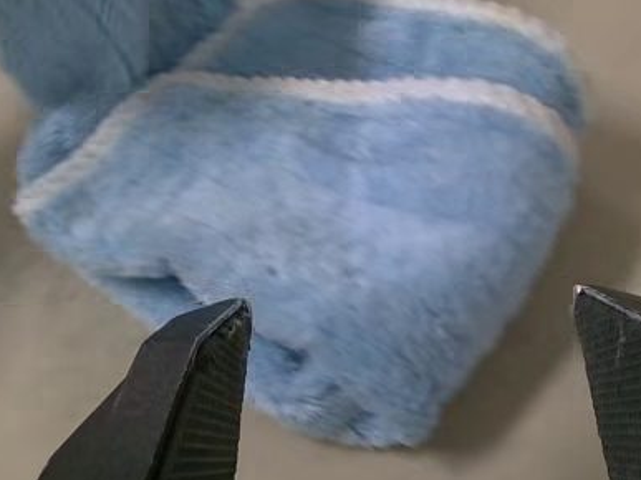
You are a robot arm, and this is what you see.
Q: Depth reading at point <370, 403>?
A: Depth: 13.3 centimetres.
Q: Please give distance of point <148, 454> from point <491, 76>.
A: ~13.3 centimetres
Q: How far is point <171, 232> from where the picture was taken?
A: It's 15.8 centimetres away.
